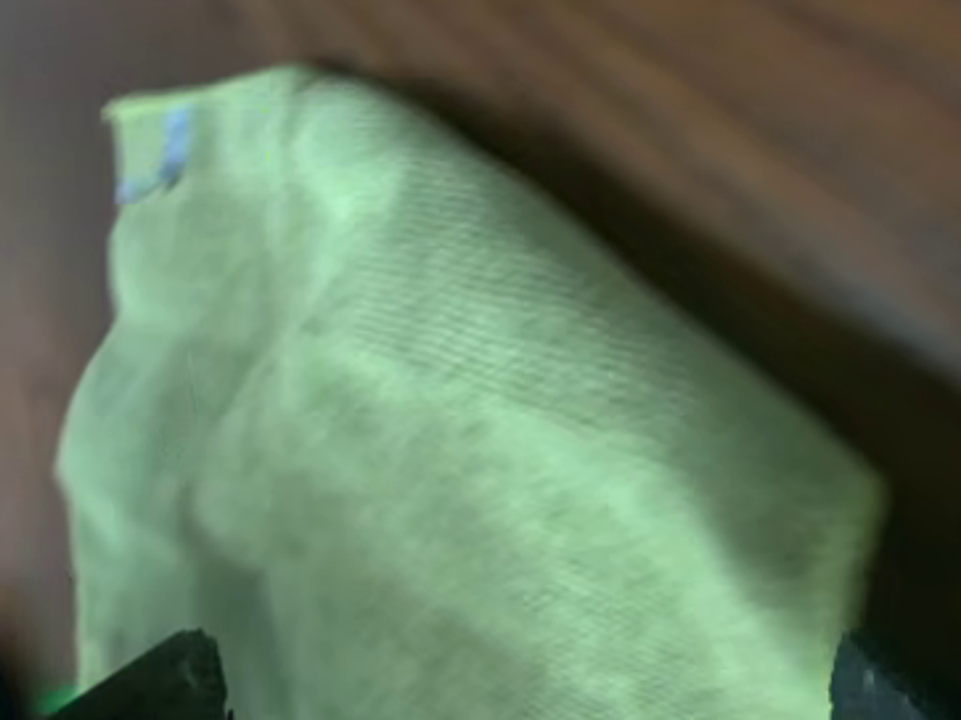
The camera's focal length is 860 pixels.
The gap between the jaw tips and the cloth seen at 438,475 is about 9 cm.
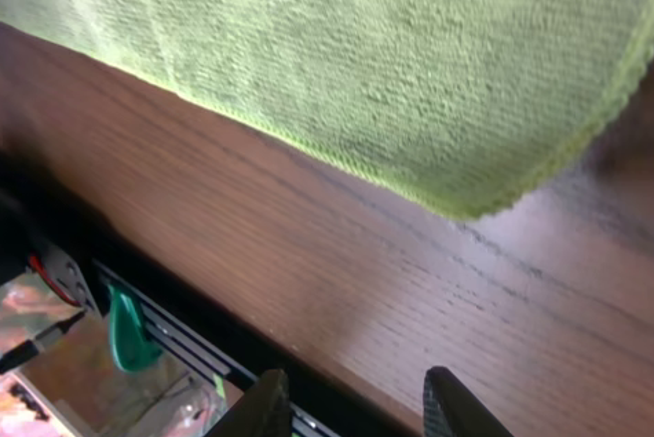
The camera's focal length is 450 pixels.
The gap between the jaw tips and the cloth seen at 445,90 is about 8 cm.
